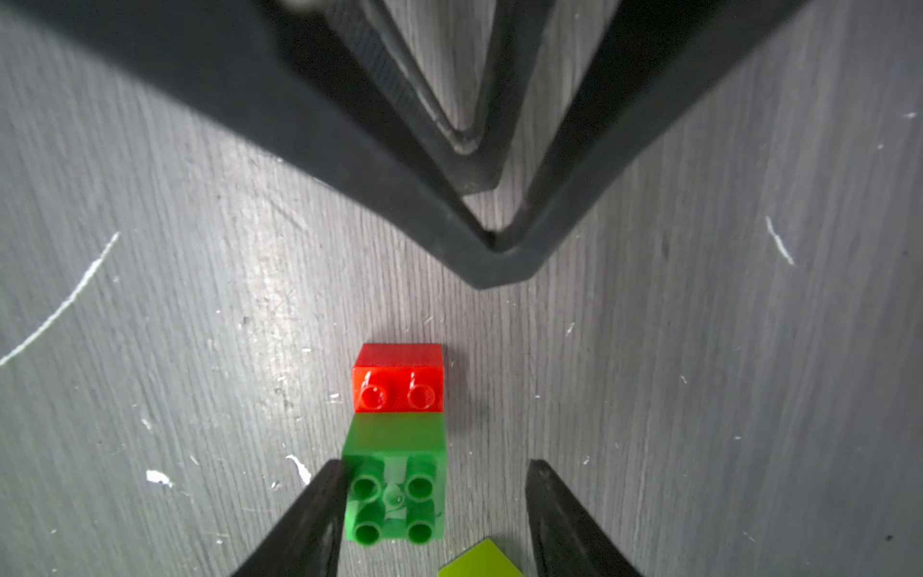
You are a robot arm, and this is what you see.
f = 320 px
gripper move toward the green brick seen at column 395, row 443 (inches) = 0.6 to the left, 0.2 up, 0.2 forward
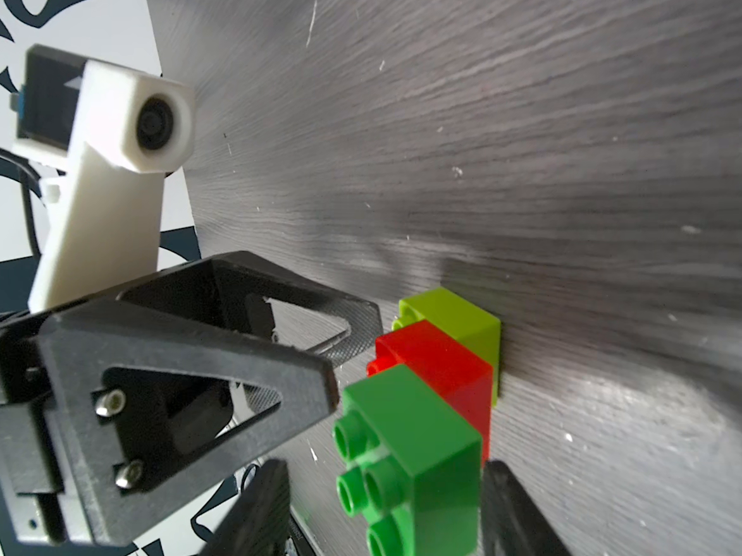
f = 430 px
gripper move toward the red lego brick seen at column 450, row 369 (inches) = 0.6 to the right, 0.2 up, 1.0 forward
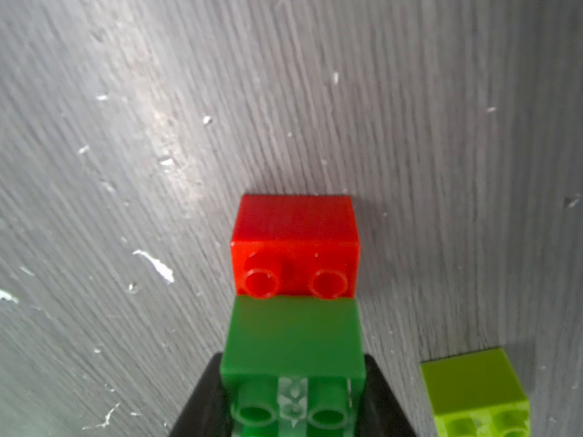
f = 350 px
gripper move toward the green lego brick seen at column 294, row 360 (inches) = 0.1 to the left, 0.7 up, 0.4 back
